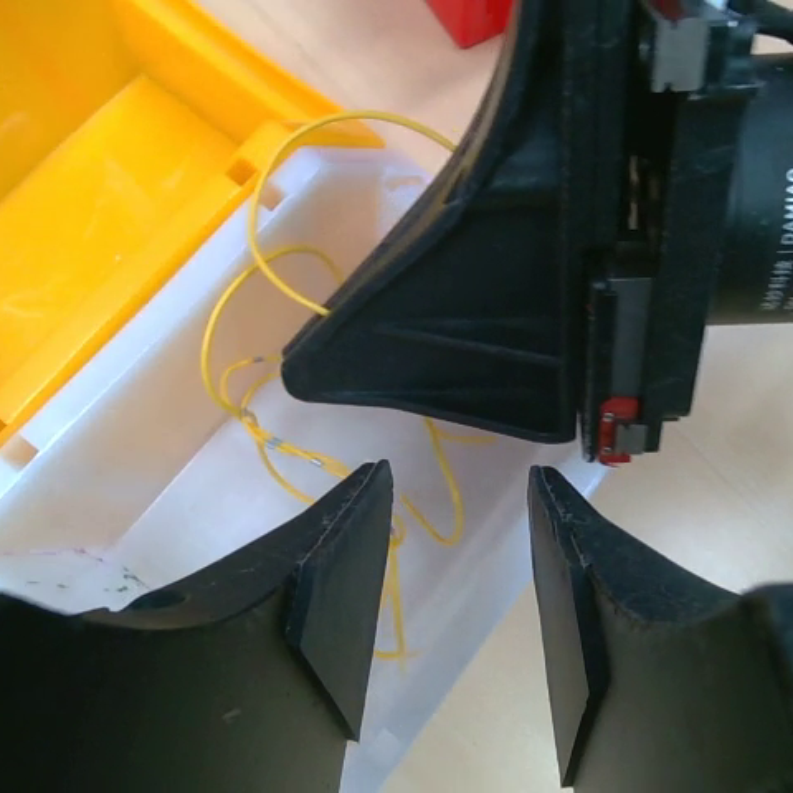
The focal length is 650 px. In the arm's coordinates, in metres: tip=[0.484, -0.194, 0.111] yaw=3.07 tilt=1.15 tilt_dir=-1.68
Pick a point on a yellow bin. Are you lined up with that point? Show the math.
Yellow bin: at (118, 124)
Spot straight below the gripper: (448, 511)
Offset right in the picture ≈ -0.131 m
Offset up in the picture ≈ 0.147 m
Picture right, in the arm's axes = (cos(yaw), sin(yaw)) = (cos(3.07), sin(3.07)) = (-0.997, 0.072)
Picture up, in the arm's axes = (-sin(yaw), cos(yaw)) = (-0.072, -0.997)
Move = offset right × picture right + offset up × picture up = -0.131 × (-0.997, 0.072) + 0.147 × (-0.072, -0.997) = (0.120, -0.156) m
New position = tip + move = (0.484, -0.194) + (0.120, -0.156) = (0.604, -0.350) m
Length of the move = √(0.120² + (-0.156)²) = 0.197 m
Lined up (within 0.02 m)? 0.197 ≥ 0.02, so no
